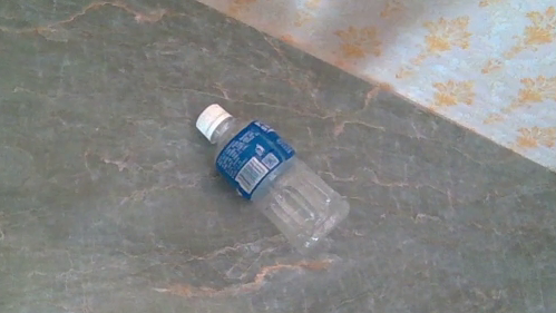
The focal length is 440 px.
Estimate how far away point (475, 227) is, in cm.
53.9
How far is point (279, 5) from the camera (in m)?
0.475
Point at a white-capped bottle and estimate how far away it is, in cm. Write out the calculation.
Pixel: (255, 159)
Edges: (205, 109), (327, 232)
Size in pixels = sqrt((327 - 205)^2 + (232 - 109)^2) = 173 px
Physical size: about 15.8 cm
Depth = focal length * physical size / size in pixels = 440 * 15.8 / 173 = 40.2 cm
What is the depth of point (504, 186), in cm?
58.3
